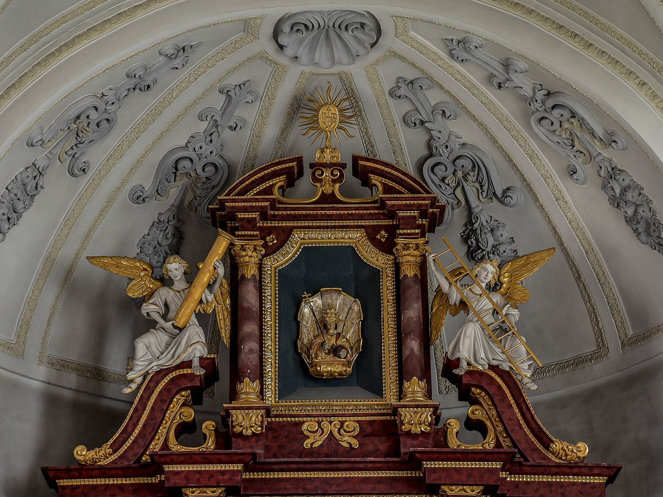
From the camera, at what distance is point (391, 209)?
1199 centimetres

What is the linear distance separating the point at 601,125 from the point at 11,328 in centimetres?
688

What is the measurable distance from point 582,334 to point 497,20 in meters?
4.00

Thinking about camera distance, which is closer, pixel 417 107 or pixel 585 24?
pixel 585 24

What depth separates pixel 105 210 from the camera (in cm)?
1280

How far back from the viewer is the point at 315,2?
11.4m

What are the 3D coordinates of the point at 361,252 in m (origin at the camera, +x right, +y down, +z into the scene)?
(0.33, 0.04, 12.05)

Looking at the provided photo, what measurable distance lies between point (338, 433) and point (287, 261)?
210cm

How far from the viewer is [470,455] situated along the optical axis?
10.5 meters

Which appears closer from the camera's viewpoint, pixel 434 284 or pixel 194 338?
pixel 194 338

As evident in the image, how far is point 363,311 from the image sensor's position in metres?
11.9

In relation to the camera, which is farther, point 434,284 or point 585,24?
point 434,284

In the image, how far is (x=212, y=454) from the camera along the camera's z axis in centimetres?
1043

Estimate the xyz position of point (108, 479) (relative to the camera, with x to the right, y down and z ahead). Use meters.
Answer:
(-2.22, 2.30, 10.66)

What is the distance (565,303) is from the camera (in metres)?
13.0

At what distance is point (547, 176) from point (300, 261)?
315 cm

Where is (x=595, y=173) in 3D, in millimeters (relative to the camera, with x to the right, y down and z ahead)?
(3009, -858, 12199)

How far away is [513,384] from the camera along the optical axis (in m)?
11.2

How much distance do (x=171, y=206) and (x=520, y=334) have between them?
458 centimetres

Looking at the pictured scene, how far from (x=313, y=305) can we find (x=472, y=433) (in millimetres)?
2793

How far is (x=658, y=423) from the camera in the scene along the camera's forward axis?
11723 millimetres
